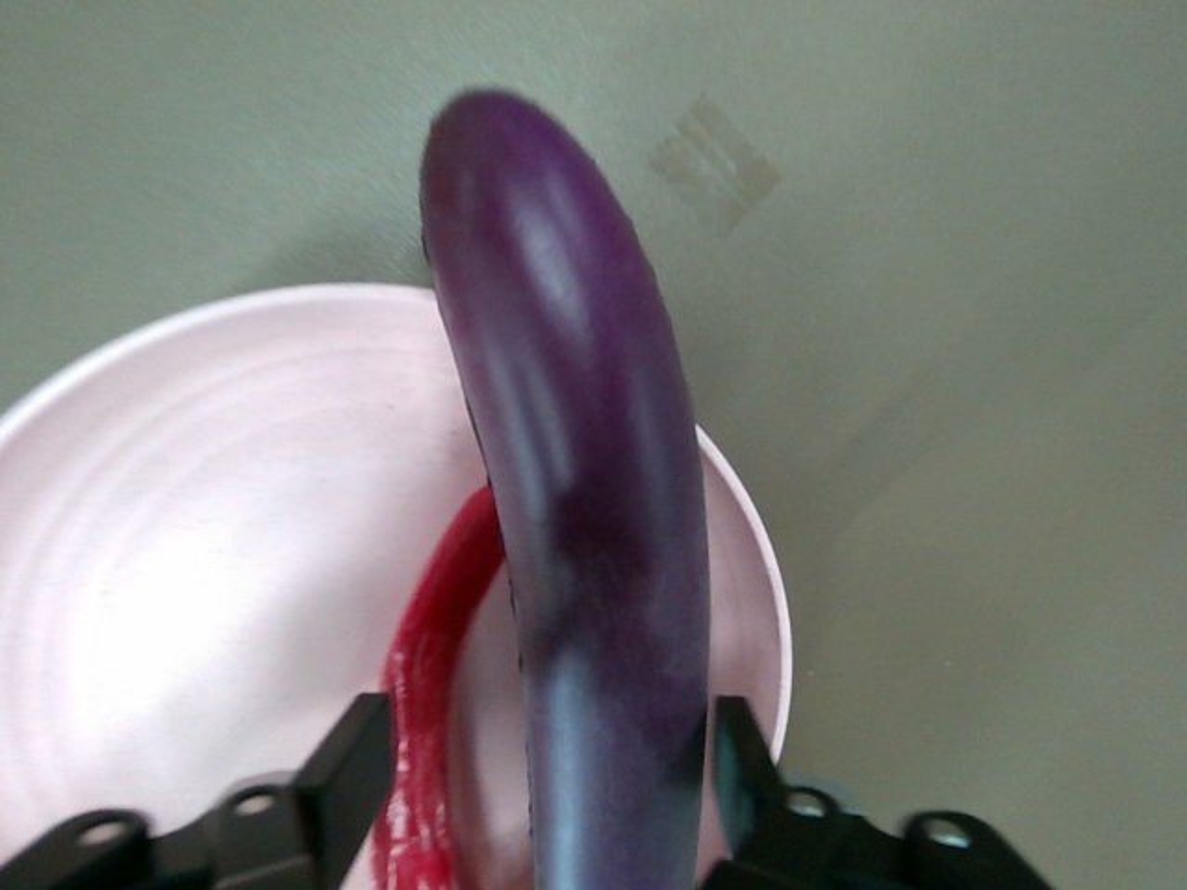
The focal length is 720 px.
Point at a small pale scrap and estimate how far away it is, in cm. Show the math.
Location: (707, 158)
Edges: (676, 128), (751, 207)
Size in the image = √((751 − 676)² + (207 − 128)²) = 109 px
Physical size ≈ 2.8 cm
Depth = focal length × physical size ÷ size in the image = 720 × 2.8 ÷ 109 = 18.5 cm
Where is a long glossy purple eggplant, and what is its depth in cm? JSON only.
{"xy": [559, 325], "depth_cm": 11.3}
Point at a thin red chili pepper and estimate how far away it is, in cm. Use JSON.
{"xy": [414, 833], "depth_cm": 16.5}
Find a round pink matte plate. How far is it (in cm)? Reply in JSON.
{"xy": [232, 486], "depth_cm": 16.6}
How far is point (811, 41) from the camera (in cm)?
18.1
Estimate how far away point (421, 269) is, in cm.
17.2
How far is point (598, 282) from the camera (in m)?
0.113
